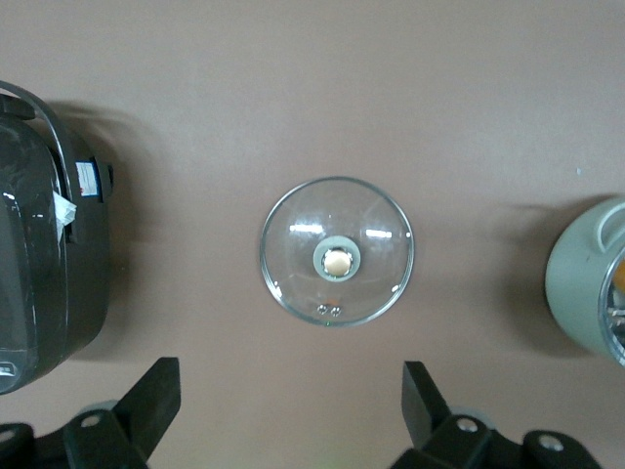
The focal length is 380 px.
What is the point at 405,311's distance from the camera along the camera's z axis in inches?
24.03

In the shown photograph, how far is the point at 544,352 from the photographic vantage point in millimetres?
613

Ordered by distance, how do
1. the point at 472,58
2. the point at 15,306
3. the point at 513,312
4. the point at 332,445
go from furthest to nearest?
the point at 332,445, the point at 513,312, the point at 472,58, the point at 15,306

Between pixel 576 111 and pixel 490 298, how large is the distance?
307 millimetres

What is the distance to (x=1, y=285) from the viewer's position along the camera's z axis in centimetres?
42.5

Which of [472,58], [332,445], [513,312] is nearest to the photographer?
[472,58]

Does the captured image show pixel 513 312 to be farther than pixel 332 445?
No

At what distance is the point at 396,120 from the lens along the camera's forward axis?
56.6 centimetres

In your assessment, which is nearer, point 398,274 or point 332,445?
point 398,274

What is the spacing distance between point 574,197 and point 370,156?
0.320 meters

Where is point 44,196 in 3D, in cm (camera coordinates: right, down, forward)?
(-31.2, -4.8, 43.1)

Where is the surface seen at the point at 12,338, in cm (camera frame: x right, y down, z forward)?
(-35.3, 11.6, 43.7)

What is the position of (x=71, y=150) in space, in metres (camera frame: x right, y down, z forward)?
(-0.298, -0.107, 0.459)

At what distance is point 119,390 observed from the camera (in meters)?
0.646

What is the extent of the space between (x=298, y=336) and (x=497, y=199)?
0.381 metres

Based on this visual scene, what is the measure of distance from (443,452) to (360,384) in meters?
0.574

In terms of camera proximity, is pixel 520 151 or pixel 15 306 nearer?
pixel 15 306

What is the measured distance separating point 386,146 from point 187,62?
322mm

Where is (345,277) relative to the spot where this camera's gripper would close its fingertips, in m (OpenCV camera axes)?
(0.054, -0.005, 0.394)

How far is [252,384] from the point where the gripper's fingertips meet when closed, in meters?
0.516

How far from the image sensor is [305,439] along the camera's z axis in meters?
0.649

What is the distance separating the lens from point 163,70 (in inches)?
22.16

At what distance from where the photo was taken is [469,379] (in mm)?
624

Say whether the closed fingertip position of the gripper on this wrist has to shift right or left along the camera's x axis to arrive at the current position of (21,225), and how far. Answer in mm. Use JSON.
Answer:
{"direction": "left", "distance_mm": 317}

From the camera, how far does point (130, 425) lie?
0.372 ft

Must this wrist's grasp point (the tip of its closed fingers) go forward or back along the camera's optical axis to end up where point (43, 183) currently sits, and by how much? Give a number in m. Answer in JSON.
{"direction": "forward", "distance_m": 0.268}

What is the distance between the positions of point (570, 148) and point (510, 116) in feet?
0.342
